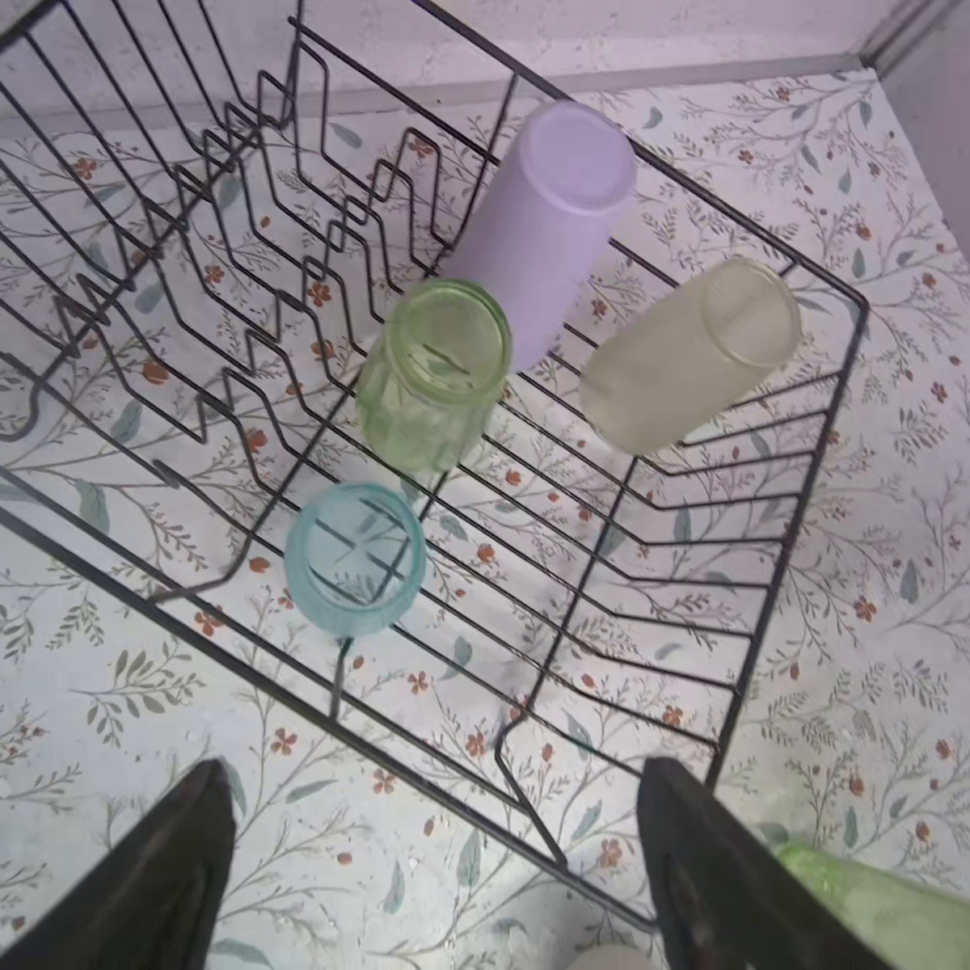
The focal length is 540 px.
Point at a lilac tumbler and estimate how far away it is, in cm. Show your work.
Pixel: (546, 217)
Endpoints: (481, 200), (594, 261)
Apparent span = √((594 - 481)² + (261 - 200)²) = 128 px
Physical span ≈ 6.3 cm
Depth = focal length · physical span / apparent span = 540 · 6.3 / 128 = 26.6 cm
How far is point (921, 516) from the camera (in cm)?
43.9
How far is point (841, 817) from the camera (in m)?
0.37
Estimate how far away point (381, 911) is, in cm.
30.5
